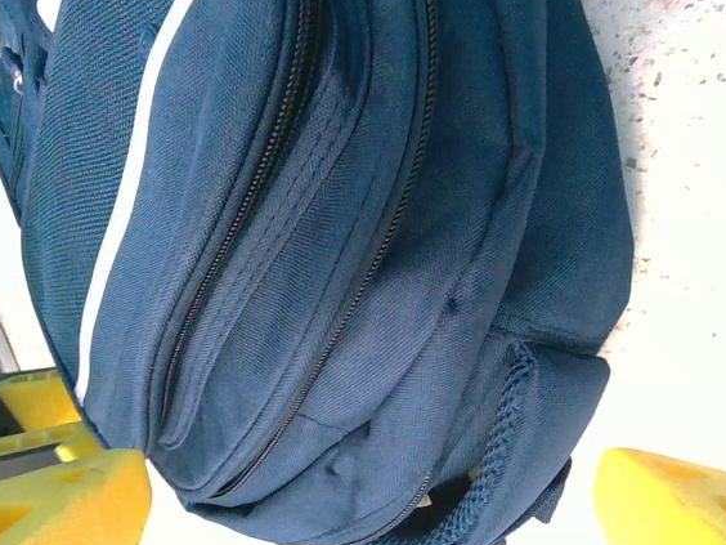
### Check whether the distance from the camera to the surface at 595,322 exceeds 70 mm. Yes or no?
yes

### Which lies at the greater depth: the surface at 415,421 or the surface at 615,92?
surface at 615,92

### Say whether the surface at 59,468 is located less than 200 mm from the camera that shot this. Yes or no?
yes

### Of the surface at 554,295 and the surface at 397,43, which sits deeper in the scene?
surface at 554,295

